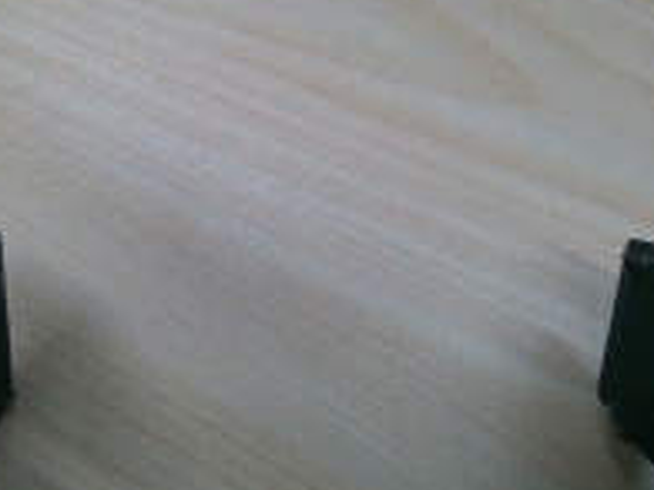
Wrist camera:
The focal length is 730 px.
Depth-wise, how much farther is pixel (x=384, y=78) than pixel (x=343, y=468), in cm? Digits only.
3.1
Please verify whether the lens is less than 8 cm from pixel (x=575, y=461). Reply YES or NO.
NO
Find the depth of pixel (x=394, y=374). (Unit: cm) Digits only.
10.4
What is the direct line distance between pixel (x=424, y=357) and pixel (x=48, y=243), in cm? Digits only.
5.8
